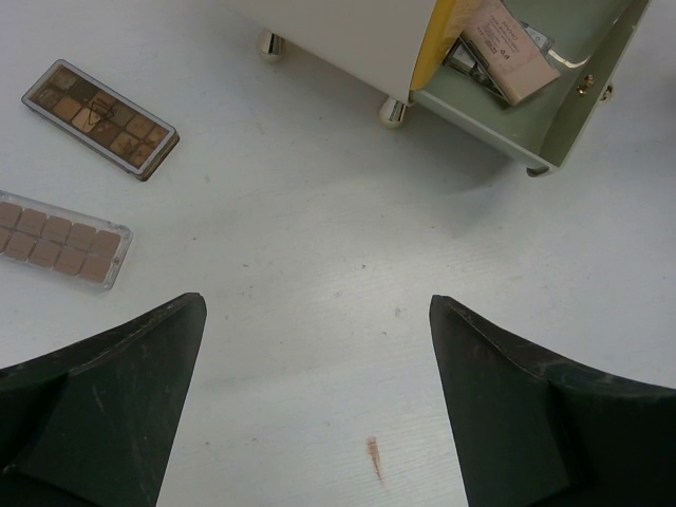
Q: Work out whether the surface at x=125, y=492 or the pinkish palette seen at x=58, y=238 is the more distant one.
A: The pinkish palette seen at x=58, y=238
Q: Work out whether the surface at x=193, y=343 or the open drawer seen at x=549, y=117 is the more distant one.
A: The open drawer seen at x=549, y=117
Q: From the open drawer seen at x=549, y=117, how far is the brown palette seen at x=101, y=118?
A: 382 mm
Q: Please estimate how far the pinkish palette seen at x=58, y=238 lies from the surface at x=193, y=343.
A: 249 mm
